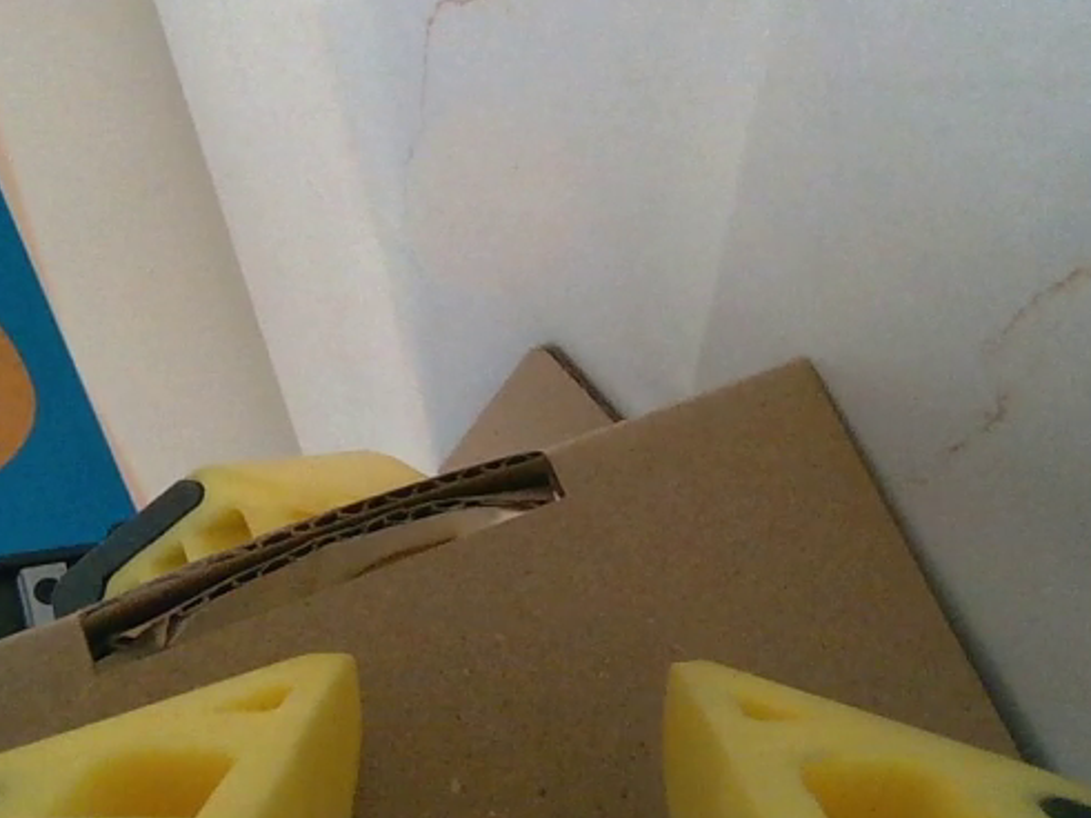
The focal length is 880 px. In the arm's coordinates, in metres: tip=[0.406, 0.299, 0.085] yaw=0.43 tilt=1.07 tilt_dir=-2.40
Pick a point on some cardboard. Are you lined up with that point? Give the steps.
Cardboard: pixel (716, 527)
Spot straight below the gripper: (950, 465)
Offset right in the picture ≈ -0.012 m
Offset up in the picture ≈ -0.009 m
Picture right, in the arm's axes = (cos(yaw), sin(yaw)) = (cos(0.43), sin(0.43)) = (0.909, 0.417)
Picture up, in the arm's axes = (-sin(yaw), cos(yaw)) = (-0.417, 0.909)
Move = offset right × picture right + offset up × picture up = -0.012 × (0.909, 0.417) + (-0.009) × (-0.417, 0.909) = (-0.007, -0.013) m
Goal = tip + move = (0.406, 0.299) + (-0.007, -0.013) = (0.399, 0.286) m
Length of the move = √((-0.007)² + (-0.013)²) = 0.015 m
Lined up (within 0.02 m)? 0.015 < 0.02, so yes
